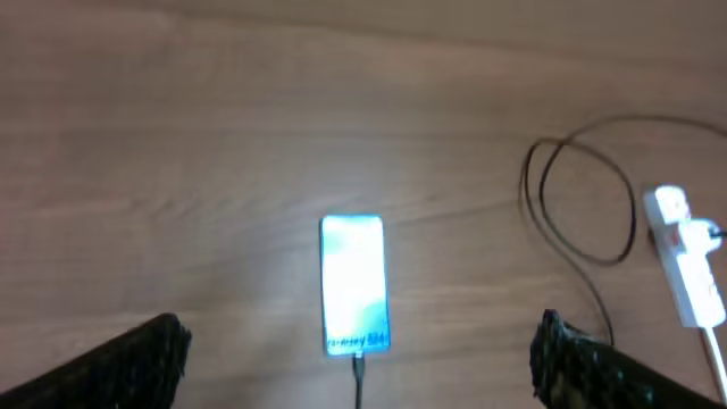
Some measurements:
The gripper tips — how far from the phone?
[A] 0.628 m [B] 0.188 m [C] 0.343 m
C
